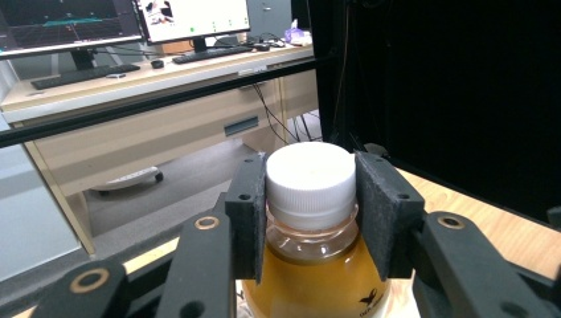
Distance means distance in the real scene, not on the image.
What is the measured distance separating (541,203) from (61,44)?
224.6cm

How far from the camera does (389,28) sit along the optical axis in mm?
1435

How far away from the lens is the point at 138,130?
4.328ft

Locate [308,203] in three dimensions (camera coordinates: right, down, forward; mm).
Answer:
(8, 12, 81)

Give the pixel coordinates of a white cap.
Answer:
(311, 180)

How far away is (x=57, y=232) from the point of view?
1.257 meters

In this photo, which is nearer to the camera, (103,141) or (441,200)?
(441,200)

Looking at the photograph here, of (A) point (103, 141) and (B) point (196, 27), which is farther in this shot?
(B) point (196, 27)

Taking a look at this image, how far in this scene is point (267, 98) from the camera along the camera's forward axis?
1656 mm

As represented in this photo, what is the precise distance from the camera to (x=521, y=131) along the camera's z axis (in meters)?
1.137

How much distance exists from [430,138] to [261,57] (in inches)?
38.30

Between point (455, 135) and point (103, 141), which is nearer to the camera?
point (103, 141)

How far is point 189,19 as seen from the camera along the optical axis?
1590 millimetres

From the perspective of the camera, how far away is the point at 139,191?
5.986 ft

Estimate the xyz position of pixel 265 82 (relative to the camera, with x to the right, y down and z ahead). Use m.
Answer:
(-0.088, -0.428, 1.609)

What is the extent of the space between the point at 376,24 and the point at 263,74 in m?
0.654

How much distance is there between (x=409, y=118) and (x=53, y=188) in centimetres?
170.2

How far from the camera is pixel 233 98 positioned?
153.0cm
